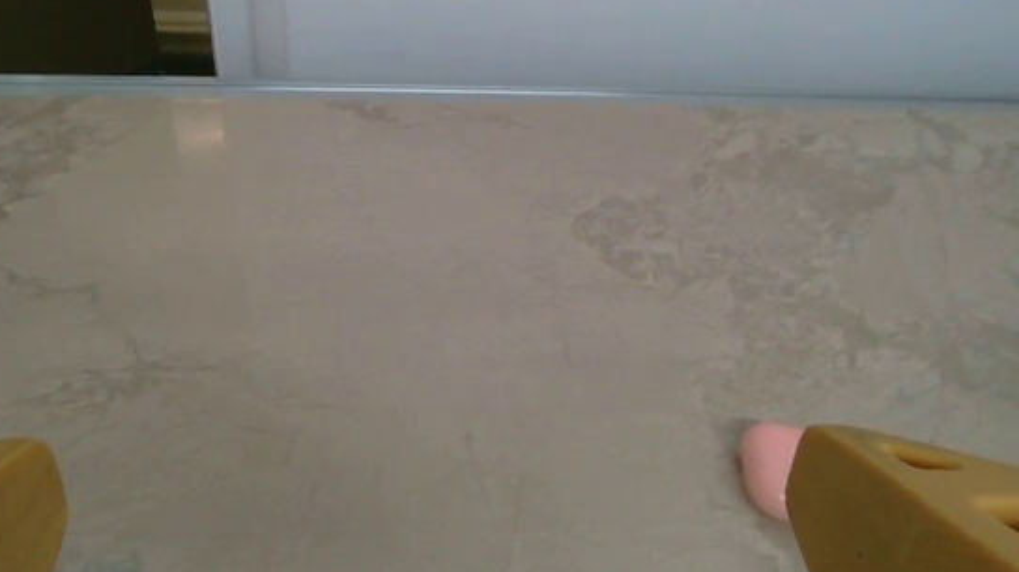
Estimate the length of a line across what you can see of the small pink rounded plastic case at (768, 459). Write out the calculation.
True size: about 4.0 cm
Opposite edges: (760, 509), (775, 423)
Size in pixels = sqrt((775 - 760)^2 + (509 - 423)^2) = 87 px
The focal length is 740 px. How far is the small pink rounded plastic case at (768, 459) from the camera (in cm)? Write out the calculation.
Distance = focal length * true size / size in pixels = 740 * 4.0 / 87 = 34.0 cm
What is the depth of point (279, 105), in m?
0.550
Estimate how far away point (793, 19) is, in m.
0.653
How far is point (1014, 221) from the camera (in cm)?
49.6
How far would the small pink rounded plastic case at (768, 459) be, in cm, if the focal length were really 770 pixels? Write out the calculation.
Distance = focal length * true size / size in pixels = 770 * 4.0 / 87 = 35.4 cm
